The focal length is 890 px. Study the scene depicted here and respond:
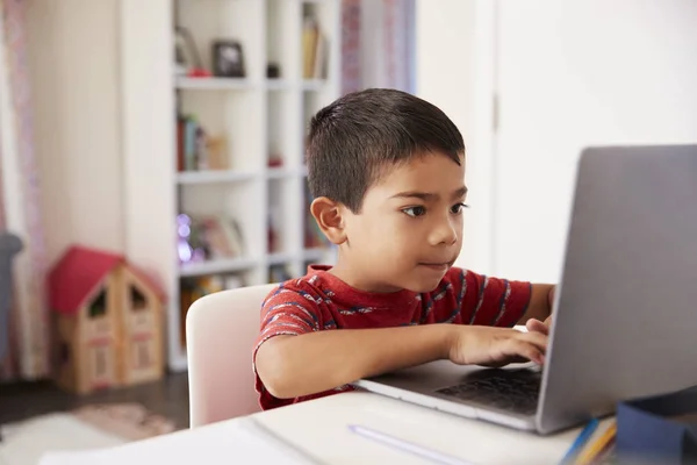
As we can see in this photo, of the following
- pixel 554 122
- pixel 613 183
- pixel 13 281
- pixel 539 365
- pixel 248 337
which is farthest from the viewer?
pixel 13 281

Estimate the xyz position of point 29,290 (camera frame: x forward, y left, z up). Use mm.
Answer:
(3764, 1347, -243)

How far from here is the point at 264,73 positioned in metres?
4.15

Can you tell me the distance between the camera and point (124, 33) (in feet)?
13.2

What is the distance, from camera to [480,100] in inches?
95.4

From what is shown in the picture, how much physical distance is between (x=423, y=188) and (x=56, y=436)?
7.88 feet

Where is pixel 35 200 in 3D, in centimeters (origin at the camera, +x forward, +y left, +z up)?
(375, 132, 13)

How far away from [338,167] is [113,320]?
277 centimetres

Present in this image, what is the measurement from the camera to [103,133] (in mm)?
4082

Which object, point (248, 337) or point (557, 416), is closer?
point (557, 416)

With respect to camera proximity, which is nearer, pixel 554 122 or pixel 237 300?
pixel 237 300

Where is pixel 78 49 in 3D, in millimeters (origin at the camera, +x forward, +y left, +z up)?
(3971, 1204, 815)

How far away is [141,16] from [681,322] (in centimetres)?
345

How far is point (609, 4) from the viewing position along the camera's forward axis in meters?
2.08

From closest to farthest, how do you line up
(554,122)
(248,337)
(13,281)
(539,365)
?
(539,365)
(248,337)
(554,122)
(13,281)

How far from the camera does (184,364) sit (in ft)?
13.2

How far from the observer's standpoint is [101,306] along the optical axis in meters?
3.84

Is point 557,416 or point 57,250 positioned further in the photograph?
point 57,250

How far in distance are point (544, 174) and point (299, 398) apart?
1.35 metres

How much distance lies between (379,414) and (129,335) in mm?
3098

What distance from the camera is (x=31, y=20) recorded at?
384 cm

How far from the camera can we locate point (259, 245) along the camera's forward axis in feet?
14.0

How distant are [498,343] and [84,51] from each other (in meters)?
3.44
